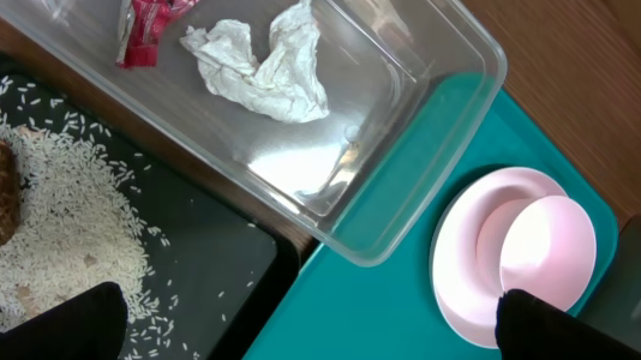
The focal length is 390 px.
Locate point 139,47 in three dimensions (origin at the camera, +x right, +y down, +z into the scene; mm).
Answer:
(-119, -88, 251)

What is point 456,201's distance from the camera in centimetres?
37.3

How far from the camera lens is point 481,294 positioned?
0.41 metres

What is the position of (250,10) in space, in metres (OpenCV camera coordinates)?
(-0.058, -0.140, 0.315)

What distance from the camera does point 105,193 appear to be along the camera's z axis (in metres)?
0.30

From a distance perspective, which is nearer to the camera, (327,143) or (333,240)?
(333,240)

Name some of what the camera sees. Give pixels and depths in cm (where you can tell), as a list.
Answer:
- white napkin (277, 87): 29.7 cm
- clear tub (409, 141)
- black tray (228, 263): 33.1 cm

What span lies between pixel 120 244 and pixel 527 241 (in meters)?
0.39

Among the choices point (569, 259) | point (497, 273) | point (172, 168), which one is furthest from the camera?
point (569, 259)

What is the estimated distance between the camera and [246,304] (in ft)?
1.11

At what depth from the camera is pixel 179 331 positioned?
0.32m

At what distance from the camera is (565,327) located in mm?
74

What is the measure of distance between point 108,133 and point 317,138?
167 mm

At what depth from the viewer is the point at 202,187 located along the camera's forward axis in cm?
31.8

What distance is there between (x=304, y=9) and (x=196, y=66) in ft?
0.33

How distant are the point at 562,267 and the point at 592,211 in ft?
0.27

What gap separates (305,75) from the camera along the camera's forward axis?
0.32 metres

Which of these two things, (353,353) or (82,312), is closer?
(82,312)
